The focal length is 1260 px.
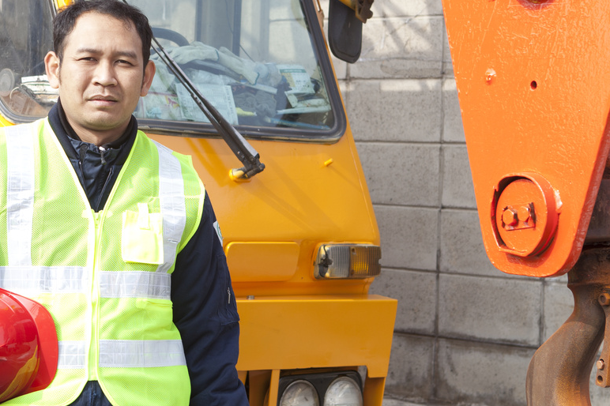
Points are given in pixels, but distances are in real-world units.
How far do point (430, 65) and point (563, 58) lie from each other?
10.5 feet

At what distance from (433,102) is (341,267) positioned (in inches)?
75.6

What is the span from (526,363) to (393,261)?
750 mm

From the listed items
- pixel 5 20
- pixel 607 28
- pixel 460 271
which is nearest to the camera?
pixel 607 28

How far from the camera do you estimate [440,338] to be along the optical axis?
5646mm

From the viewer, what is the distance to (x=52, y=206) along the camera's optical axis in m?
2.43

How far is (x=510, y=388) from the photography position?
5444 millimetres

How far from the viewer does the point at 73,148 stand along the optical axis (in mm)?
2485

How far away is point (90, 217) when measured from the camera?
246cm

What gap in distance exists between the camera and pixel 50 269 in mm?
2423

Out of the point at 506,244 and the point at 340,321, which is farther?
the point at 340,321

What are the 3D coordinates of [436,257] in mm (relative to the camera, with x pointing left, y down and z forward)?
(-577, 239, 5641)

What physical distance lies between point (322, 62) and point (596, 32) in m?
1.91

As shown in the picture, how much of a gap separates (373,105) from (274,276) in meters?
2.23

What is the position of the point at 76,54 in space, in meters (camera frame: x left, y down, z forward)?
(0.45, -0.29, 2.46)

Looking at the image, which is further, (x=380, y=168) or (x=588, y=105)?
(x=380, y=168)

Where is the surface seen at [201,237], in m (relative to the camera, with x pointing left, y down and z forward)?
(0.22, 0.07, 2.64)

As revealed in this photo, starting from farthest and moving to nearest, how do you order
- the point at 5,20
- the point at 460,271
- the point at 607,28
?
1. the point at 460,271
2. the point at 5,20
3. the point at 607,28

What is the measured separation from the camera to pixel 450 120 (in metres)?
5.55

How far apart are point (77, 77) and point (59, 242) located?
324mm

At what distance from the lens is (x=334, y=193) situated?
3.97 metres

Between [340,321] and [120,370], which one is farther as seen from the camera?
[340,321]

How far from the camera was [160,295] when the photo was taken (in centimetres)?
254
